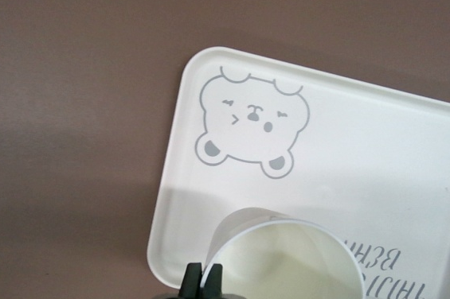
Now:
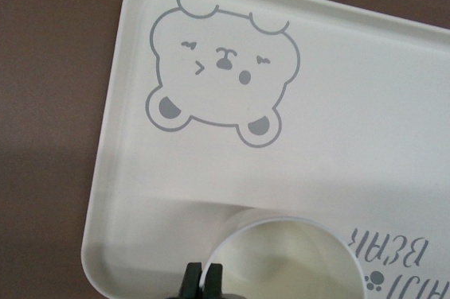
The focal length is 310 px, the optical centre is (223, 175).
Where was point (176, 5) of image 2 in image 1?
[219, 73]
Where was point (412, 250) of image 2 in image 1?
[387, 258]
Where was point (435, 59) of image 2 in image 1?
[412, 115]
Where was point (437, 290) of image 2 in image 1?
[405, 288]
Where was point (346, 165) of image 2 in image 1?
[340, 193]
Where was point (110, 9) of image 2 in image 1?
[171, 75]
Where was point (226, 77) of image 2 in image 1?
[254, 126]
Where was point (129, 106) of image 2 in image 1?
[183, 147]
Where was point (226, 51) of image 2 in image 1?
[255, 107]
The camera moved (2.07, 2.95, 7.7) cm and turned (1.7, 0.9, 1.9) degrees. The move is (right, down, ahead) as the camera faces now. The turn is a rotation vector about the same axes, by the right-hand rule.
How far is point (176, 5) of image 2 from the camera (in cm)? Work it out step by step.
Same point in image 1: (219, 73)
Lens distortion: small
With the camera's turn undone = (219, 73) rotated by (-1.7, -0.9, -1.9) degrees = (211, 83)
Disparity in y = 83 - 5 = 78 px
Pixels from centre = 83 - 175 = -92 px
Depth = (focal length * move down - pixels from centre * move ahead) / disparity = (310 * 2.95 - (-92) * 7.7) / 78 = (914.5 - (-708.4)) / 78 = 1622.9 / 78 = 20.8 cm
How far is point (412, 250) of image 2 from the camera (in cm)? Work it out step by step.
Same point in image 1: (387, 258)
Lens distortion: small
With the camera's turn undone = (387, 258) rotated by (-1.7, -0.9, -1.9) degrees = (385, 262)
Disparity in x = 385 - 412 = -27 px
Pixels from centre = 385 - 223 = 162 px
Depth = (focal length * move right - pixels from centre * move ahead) / disparity = (310 * 2.07 - 162 * 7.7) / (-27) = (641.7 - 1247.4) / (-27) = -605.7 / (-27) = 22.4 cm
